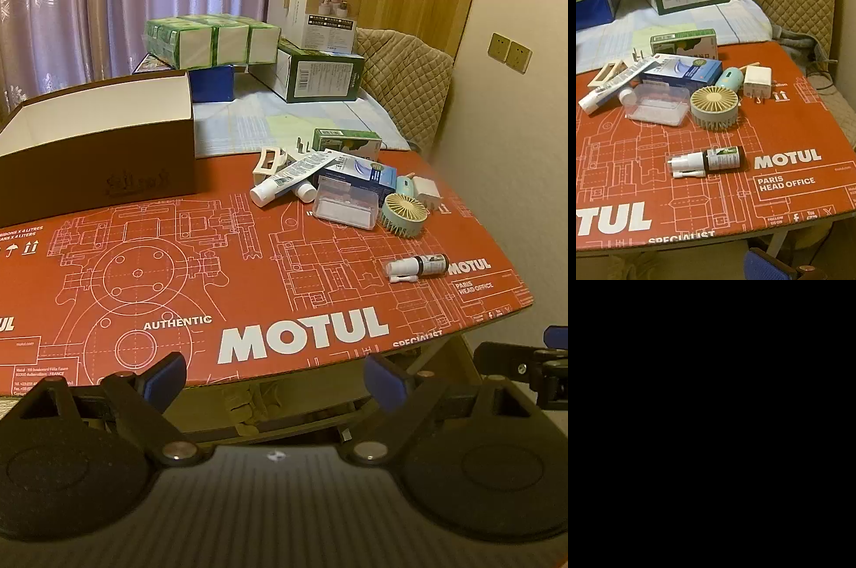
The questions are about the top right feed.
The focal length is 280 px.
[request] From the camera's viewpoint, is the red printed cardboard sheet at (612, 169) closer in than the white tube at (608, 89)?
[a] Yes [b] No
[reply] [a]
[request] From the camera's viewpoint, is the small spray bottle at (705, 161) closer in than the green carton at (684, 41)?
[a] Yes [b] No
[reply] [a]
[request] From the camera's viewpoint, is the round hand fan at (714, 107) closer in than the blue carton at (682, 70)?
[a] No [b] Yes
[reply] [b]
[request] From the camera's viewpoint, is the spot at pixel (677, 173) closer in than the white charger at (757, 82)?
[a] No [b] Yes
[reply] [b]
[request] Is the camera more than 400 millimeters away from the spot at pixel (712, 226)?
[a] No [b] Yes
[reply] [a]
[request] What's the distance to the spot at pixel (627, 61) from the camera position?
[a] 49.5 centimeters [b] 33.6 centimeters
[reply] [a]
